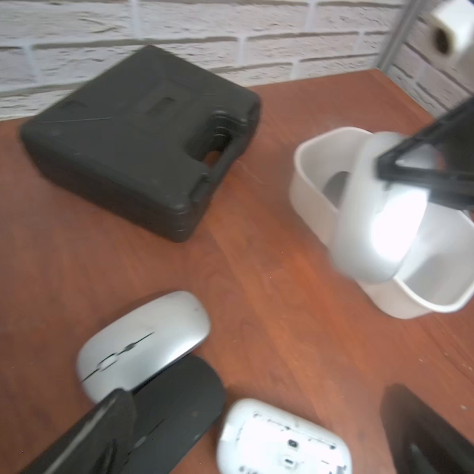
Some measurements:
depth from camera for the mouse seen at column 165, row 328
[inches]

Close to 9.3 inches.

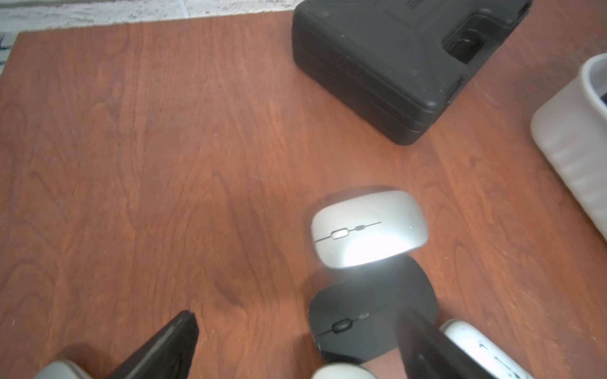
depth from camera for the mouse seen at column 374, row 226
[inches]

Close to 7.5 inches.

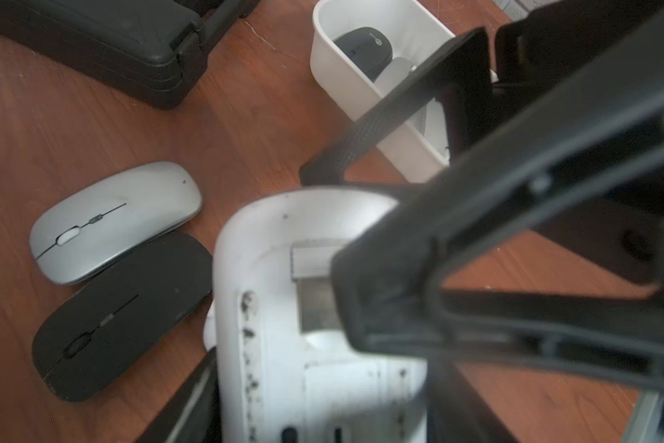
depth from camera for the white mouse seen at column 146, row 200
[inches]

Close to 9.0 inches.

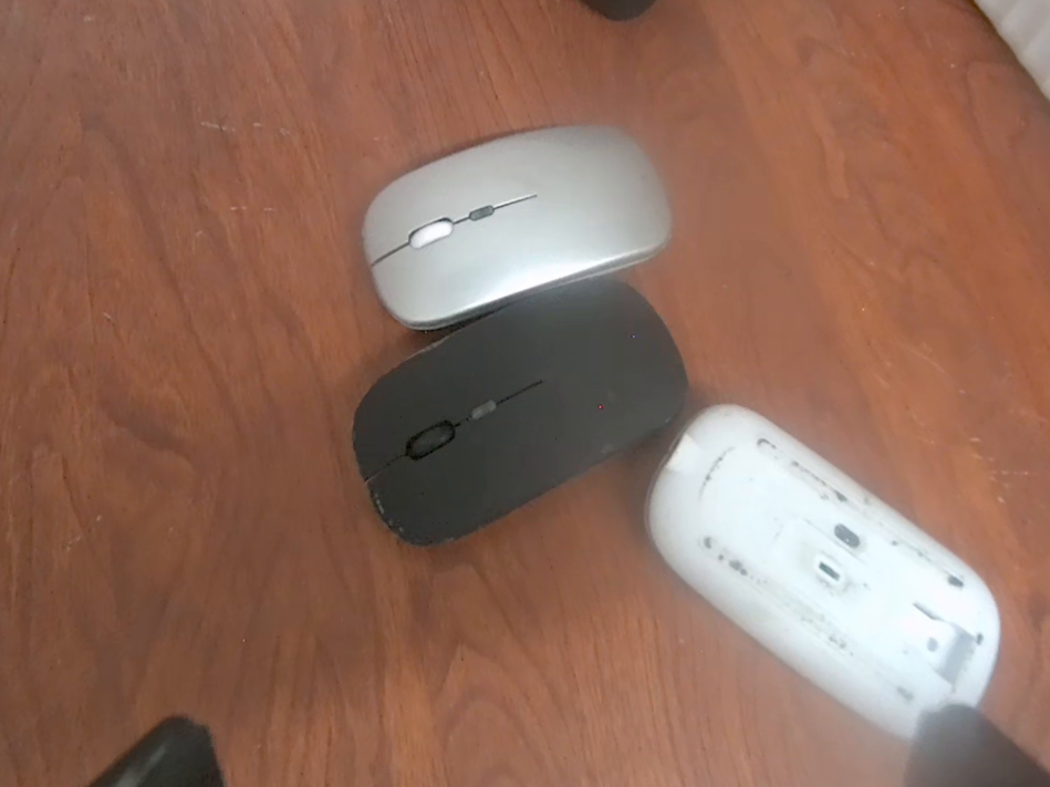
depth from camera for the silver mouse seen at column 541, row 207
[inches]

Close to 10.2 inches.

